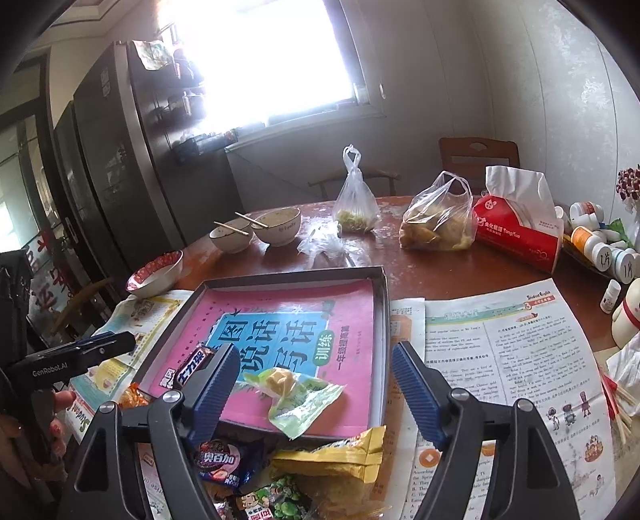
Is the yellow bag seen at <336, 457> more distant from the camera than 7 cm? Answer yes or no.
Yes
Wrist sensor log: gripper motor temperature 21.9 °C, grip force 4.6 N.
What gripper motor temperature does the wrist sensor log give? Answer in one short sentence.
The gripper motor temperature is 21.9 °C.
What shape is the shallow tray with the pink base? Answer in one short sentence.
The tray is rectangular.
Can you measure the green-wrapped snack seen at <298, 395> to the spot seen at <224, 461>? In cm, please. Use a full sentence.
From the green-wrapped snack seen at <298, 395> to the spot seen at <224, 461> it is 9.7 cm.
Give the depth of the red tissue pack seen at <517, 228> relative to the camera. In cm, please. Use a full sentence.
From the lens, the red tissue pack seen at <517, 228> is about 30.9 cm away.
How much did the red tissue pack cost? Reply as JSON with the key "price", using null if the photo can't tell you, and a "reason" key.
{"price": null, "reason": "The photo does not show what the tissue pack cost."}
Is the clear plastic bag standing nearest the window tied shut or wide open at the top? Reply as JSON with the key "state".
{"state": "tied shut"}
